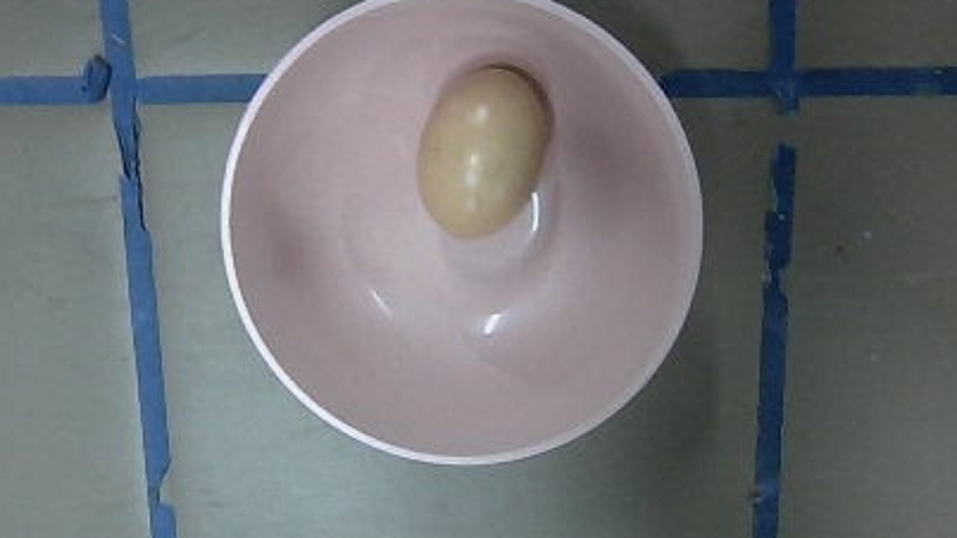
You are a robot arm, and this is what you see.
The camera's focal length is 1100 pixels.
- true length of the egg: 2.2 inches.
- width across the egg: 1.6 inches.
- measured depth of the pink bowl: 15.7 inches.
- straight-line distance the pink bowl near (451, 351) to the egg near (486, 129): 3.4 inches.
